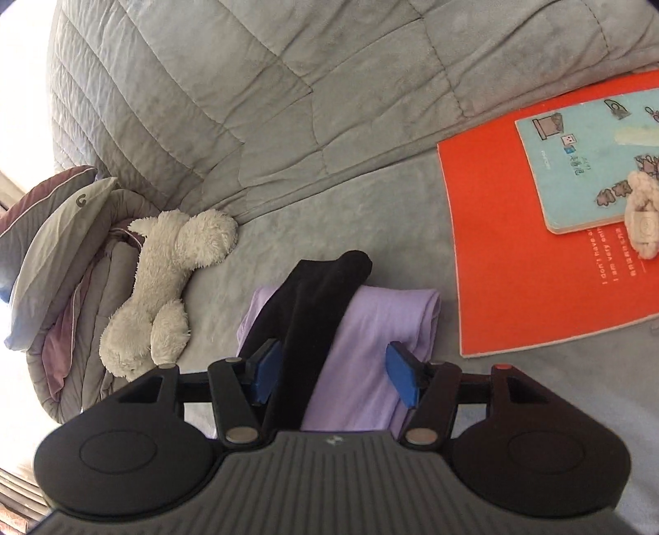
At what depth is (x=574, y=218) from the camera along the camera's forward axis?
0.122 meters

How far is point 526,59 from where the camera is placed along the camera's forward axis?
0.464 ft

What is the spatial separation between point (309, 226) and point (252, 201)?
12.4 centimetres

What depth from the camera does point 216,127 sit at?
36.8 centimetres

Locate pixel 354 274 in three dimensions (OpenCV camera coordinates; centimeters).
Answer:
(1.4, 0.1, 18.7)

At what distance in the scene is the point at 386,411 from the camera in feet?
0.465

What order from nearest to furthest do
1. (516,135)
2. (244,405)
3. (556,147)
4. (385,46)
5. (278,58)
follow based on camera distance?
(244,405)
(556,147)
(516,135)
(385,46)
(278,58)

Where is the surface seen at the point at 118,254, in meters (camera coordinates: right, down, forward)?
(-0.449, -0.040, 0.532)

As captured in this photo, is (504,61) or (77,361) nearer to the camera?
(504,61)

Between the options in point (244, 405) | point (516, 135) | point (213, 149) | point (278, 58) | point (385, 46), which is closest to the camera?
point (244, 405)

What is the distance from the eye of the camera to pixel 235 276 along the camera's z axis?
34.6 cm

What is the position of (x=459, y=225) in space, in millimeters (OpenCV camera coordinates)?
(79, -29, 178)

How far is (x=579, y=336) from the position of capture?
104mm

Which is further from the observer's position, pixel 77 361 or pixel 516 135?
pixel 77 361

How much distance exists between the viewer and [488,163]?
17.6 cm

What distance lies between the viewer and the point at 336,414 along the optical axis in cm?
15.7

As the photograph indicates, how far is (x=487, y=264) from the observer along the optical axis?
15.4 centimetres

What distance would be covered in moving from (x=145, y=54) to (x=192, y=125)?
0.146m

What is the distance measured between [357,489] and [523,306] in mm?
128

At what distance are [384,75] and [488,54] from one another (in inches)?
3.61

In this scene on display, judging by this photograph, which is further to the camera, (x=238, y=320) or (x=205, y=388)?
(x=238, y=320)

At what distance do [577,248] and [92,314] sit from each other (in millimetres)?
713

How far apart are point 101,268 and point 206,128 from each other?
1.297ft
